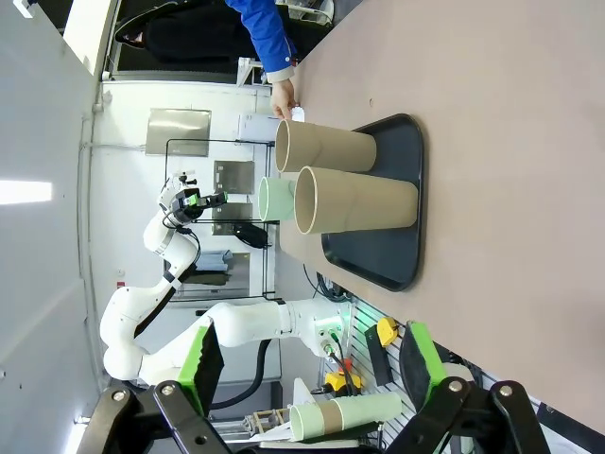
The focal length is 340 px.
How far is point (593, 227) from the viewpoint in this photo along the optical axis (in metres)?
0.218

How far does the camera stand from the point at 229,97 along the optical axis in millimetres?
3993

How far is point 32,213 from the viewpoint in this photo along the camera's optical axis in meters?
2.313

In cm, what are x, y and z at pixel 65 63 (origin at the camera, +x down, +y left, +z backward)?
(-170.8, 236.2, -250.0)

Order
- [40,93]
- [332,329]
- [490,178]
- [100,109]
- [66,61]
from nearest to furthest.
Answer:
1. [490,178]
2. [332,329]
3. [40,93]
4. [66,61]
5. [100,109]

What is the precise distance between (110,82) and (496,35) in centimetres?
449.1

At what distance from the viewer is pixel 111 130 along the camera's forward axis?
360.6 centimetres

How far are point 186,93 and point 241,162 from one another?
113.4 centimetres

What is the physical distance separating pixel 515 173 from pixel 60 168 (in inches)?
146.76

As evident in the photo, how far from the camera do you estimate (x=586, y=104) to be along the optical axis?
0.210 metres

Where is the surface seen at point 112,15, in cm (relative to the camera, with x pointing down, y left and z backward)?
(-278.5, 241.5, -320.7)

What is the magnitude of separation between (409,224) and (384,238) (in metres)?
0.077

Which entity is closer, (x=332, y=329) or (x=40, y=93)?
(x=332, y=329)

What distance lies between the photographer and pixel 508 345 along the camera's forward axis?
0.305 m

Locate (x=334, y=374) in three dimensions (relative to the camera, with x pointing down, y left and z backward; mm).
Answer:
(385, -83, -915)

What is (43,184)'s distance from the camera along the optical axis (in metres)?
2.482

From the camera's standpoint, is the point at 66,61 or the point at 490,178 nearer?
the point at 490,178

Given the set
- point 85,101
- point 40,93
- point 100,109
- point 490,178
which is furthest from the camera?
point 100,109

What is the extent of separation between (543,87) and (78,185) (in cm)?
422.4

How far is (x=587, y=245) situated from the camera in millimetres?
223

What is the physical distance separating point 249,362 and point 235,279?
3.819 feet

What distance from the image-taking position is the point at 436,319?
1.381ft
